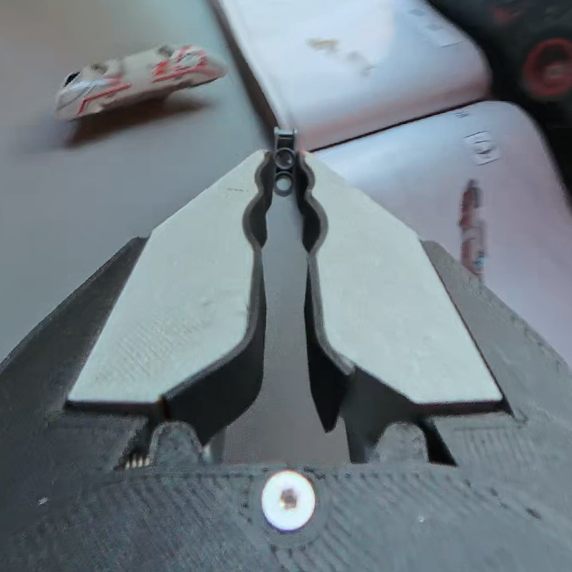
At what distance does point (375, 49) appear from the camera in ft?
0.72

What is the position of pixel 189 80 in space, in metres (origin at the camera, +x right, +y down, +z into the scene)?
(-0.047, -0.102, 0.198)

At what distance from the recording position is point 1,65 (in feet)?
0.65

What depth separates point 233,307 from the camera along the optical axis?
3.21 inches

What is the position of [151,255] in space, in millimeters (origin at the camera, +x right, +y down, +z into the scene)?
(-28, -8, 92)

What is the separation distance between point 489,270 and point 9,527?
203mm

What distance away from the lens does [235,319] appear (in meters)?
0.08

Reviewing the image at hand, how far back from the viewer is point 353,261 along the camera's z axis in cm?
9.1

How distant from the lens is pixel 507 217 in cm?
21.3

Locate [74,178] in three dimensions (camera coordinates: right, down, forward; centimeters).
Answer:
(-9.5, -5.0, 19.3)

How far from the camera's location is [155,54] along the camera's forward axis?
19.6 cm

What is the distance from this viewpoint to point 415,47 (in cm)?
22.2

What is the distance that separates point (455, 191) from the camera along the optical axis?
8.04 inches
